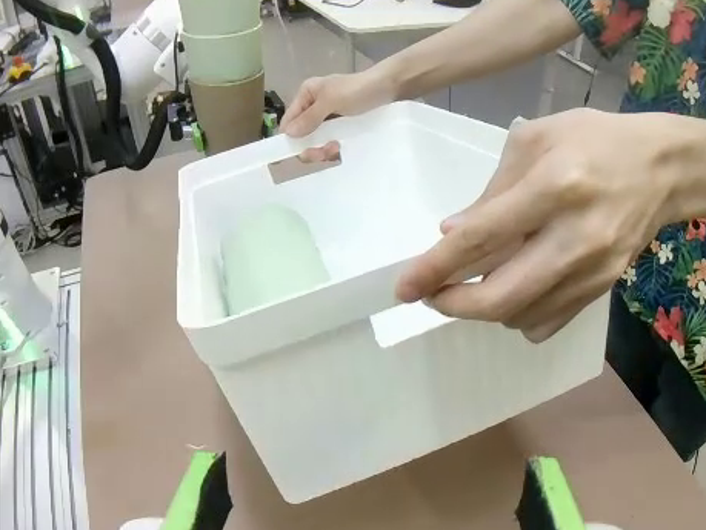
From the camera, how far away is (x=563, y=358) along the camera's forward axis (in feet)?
1.17

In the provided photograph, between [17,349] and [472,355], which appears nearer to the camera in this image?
[472,355]

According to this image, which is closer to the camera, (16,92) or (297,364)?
(297,364)

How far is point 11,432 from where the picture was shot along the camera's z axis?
27.61 inches

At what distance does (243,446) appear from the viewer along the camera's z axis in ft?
1.77

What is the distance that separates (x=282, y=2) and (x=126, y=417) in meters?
5.24

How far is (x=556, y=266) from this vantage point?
216mm

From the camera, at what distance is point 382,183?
60.5 centimetres

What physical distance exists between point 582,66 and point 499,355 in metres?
4.33

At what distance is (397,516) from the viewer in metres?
0.48

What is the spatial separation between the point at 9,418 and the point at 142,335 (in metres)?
0.31

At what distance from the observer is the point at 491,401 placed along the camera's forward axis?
35.1 centimetres

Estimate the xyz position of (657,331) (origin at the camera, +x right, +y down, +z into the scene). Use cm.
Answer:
(39.9, 8.1, 64.2)

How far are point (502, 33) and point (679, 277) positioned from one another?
0.36 metres

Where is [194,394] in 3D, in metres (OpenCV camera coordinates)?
(-0.179, 0.145, 0.592)

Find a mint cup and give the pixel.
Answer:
(273, 257)

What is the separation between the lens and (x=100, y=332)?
669 mm

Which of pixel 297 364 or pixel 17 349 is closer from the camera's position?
pixel 297 364
